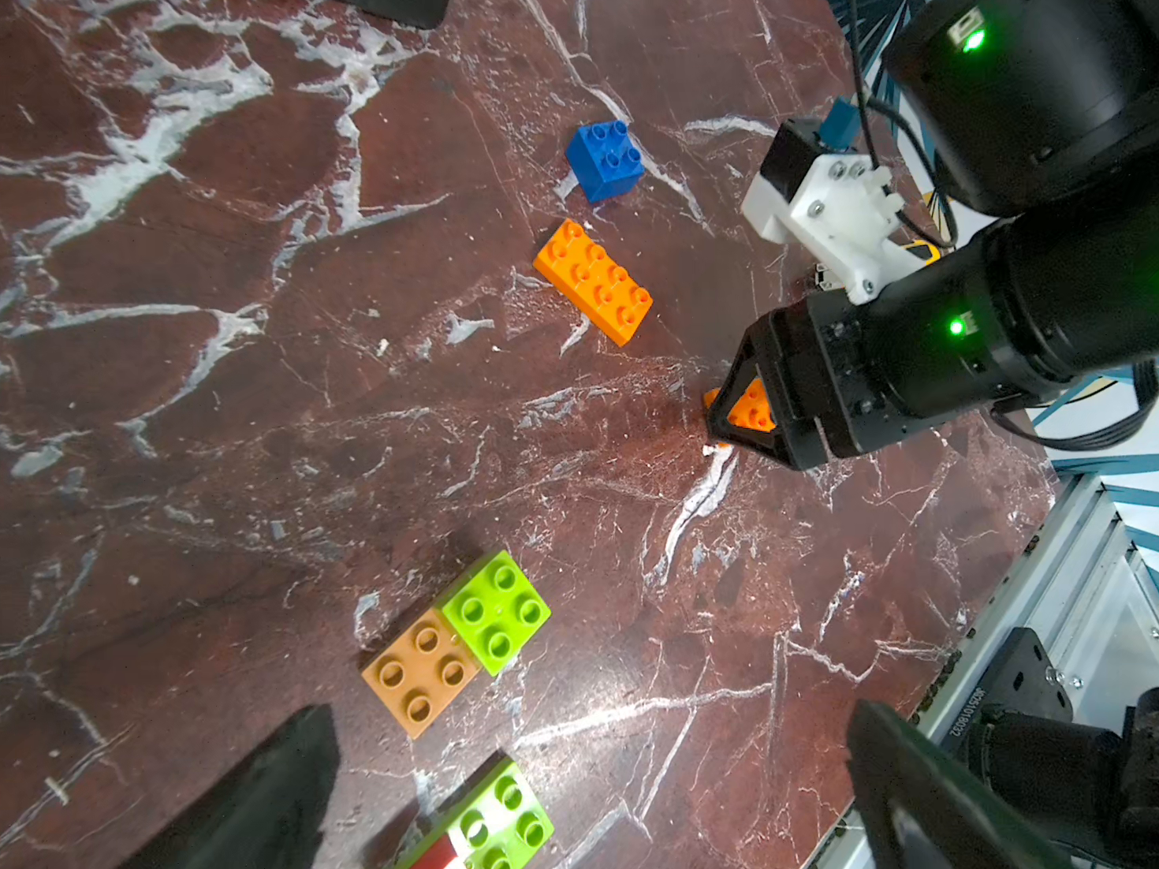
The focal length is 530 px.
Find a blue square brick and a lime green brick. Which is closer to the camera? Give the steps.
Blue square brick: at (605, 160), depth ≈ 28.9 cm
Lime green brick: at (499, 613), depth ≈ 20.4 cm
Compare the depths: 20.4 < 28.9
Closer: lime green brick
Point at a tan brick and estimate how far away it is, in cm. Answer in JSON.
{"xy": [420, 673], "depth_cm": 20.5}
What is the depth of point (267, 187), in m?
0.229
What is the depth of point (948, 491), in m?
0.403
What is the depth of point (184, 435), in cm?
19.6
